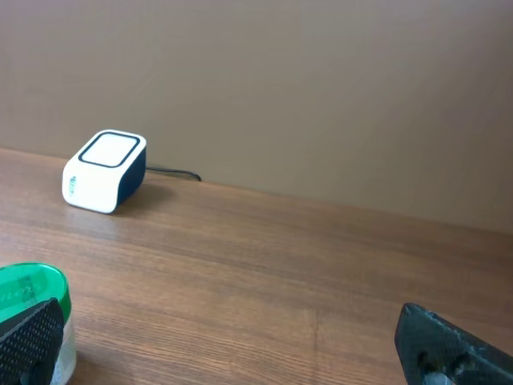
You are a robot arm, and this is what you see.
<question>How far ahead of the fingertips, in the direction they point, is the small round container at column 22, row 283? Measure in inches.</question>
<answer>In the pointing direction, the distance still to close between the jaws and the small round container is 4.6 inches.</answer>
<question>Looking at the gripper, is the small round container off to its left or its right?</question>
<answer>In this image, the small round container sits on the gripper's left.</answer>
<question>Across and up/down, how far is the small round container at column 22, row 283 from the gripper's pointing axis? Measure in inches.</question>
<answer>The alignment correction needed for the small round container at column 22, row 283 in the gripper's own frame is 5.6 inches left and 3.4 inches down.</answer>
